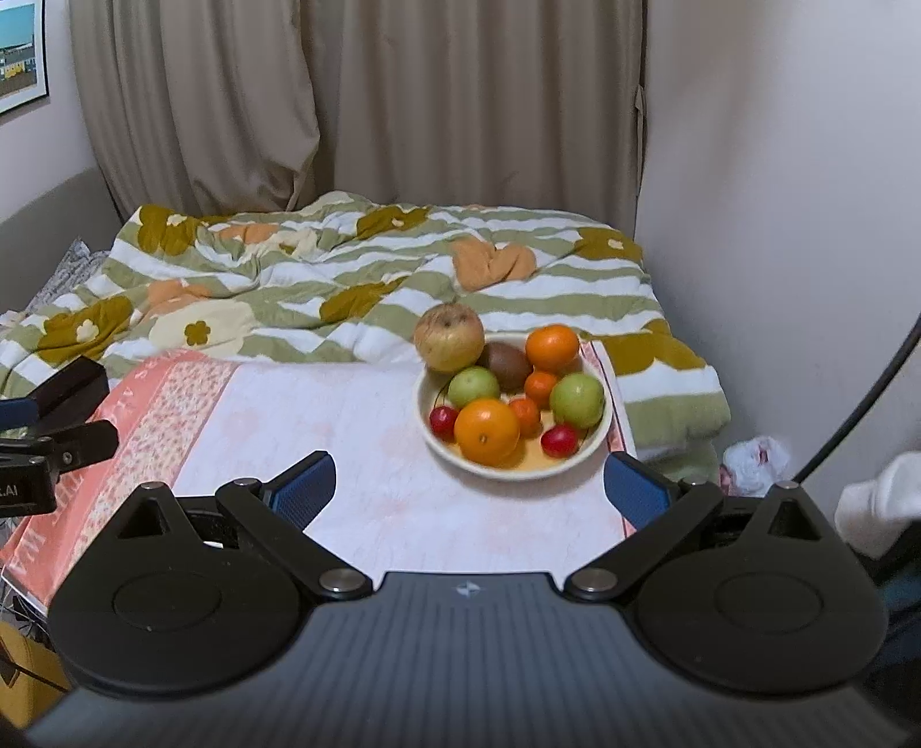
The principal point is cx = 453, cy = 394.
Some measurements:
<question>Tell me the x, y and z of the brown kiwi as seen from the camera, in meters, with x forward, y right, z up.</question>
<answer>(0.454, 0.040, -0.006)</answer>
<question>in camera coordinates (x forward, y right, z up), what is the position of the large yellowish apple? use meters.</question>
<answer>(0.420, -0.016, 0.015)</answer>
